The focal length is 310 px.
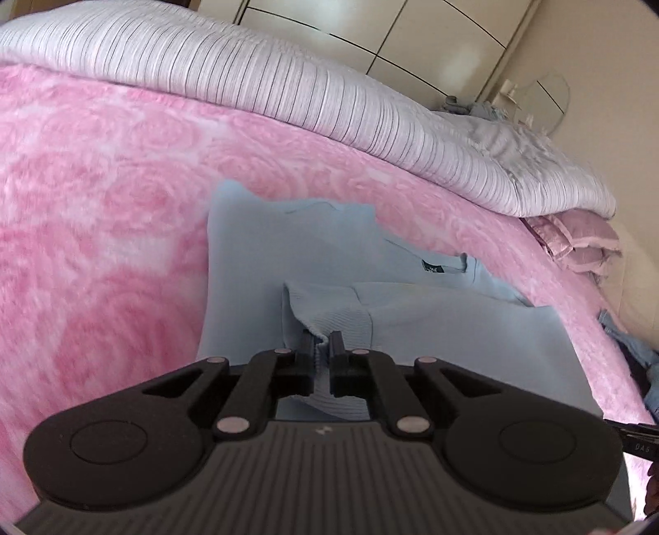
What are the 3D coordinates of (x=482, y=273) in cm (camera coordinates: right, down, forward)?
(21.0, 0.7, 37.1)

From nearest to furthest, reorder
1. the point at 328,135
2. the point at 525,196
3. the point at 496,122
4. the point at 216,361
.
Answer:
the point at 216,361, the point at 328,135, the point at 525,196, the point at 496,122

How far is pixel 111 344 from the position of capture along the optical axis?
0.126 meters

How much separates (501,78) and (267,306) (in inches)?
84.28

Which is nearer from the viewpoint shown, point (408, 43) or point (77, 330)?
point (77, 330)

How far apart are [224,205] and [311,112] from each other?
0.306 metres

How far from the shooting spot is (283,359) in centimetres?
10.0

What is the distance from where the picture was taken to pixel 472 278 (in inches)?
13.79

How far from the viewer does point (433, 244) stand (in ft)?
1.238

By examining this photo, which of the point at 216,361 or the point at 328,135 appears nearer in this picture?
the point at 216,361

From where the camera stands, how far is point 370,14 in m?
1.297

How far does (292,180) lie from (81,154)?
234mm

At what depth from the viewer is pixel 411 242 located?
353 mm

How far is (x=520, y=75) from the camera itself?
4.482 ft

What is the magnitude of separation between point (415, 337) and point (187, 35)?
536 millimetres

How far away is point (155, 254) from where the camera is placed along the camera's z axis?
18.2 cm

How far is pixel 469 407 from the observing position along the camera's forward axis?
61mm

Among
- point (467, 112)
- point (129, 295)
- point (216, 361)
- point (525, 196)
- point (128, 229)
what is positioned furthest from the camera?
point (467, 112)

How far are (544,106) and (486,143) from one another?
102.0cm

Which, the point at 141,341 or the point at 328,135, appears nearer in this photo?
the point at 141,341

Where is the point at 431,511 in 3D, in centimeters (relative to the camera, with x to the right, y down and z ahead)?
(1.7, 3.9, 3.6)

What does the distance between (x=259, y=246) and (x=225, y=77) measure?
34.4 centimetres

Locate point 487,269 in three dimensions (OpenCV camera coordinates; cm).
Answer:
(22.3, 0.3, 38.2)
